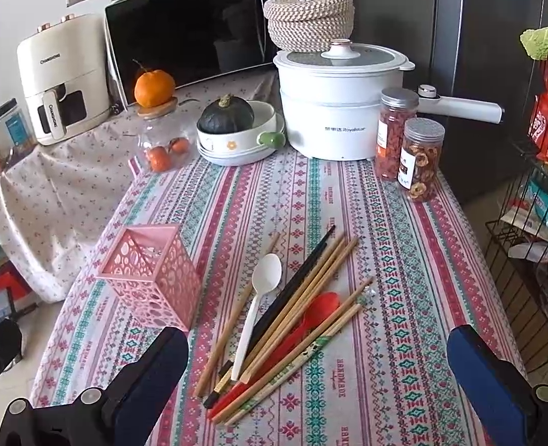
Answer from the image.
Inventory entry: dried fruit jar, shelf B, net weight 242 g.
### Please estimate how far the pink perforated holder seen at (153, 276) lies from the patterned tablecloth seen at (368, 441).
9.5 inches

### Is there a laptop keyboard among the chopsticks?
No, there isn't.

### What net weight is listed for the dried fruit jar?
242 g

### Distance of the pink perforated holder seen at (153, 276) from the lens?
10.5 inches

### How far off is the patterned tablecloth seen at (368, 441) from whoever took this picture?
8.4 inches

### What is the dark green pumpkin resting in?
The dark green pumpkin is in a white bowl.

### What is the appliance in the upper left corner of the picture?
A white air fryer

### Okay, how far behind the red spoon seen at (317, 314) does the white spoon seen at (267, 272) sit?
2.0 inches

